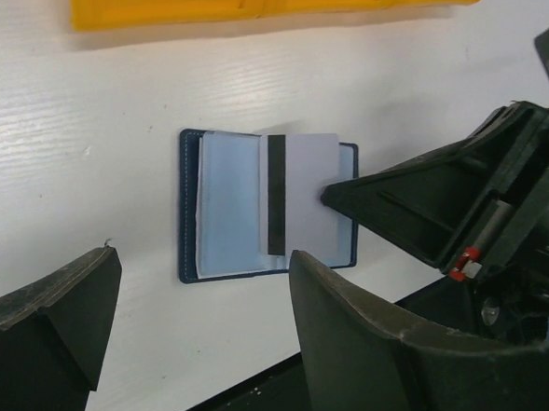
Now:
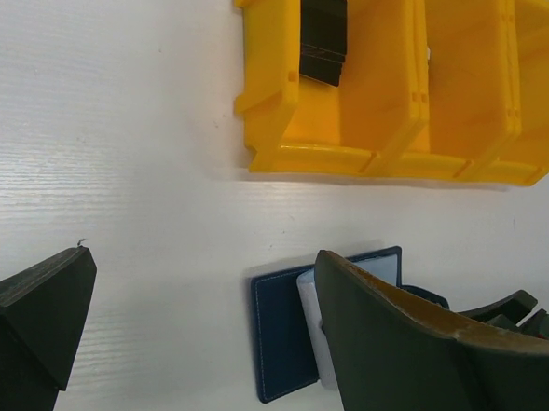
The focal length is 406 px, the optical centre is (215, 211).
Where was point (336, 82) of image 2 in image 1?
out of view
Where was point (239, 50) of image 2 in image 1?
out of view
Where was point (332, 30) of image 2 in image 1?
out of view
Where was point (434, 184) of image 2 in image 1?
[357, 20]
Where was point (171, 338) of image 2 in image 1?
[29, 269]
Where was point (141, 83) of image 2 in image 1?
out of view
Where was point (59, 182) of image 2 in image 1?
out of view
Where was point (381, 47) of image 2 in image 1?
out of view
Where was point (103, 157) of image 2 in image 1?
out of view
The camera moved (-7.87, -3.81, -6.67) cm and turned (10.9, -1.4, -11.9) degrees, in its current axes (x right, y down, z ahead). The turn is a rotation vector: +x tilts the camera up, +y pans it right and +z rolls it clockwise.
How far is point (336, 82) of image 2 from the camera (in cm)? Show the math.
In image 1: out of view, so can't triangulate
Depth ≈ 35.6 cm
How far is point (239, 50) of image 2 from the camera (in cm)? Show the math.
In image 1: out of view, so can't triangulate
Depth ≈ 32.9 cm
